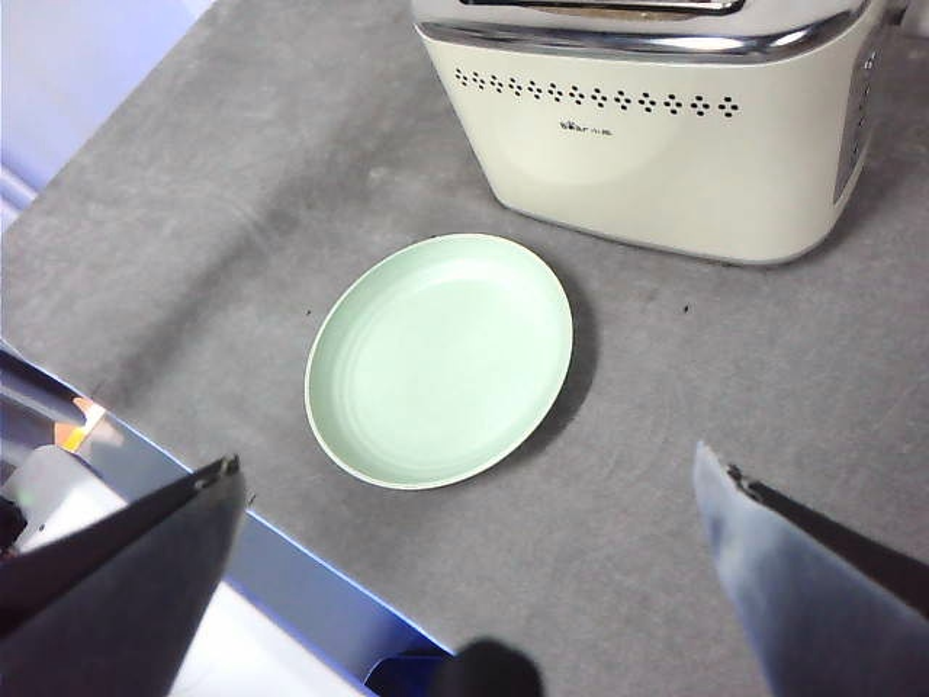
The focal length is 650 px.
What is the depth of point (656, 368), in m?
0.416
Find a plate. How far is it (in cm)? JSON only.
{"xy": [437, 366], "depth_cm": 46.8}
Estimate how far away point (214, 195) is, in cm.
67.0
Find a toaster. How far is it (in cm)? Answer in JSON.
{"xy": [691, 127], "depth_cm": 33.0}
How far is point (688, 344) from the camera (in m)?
0.416
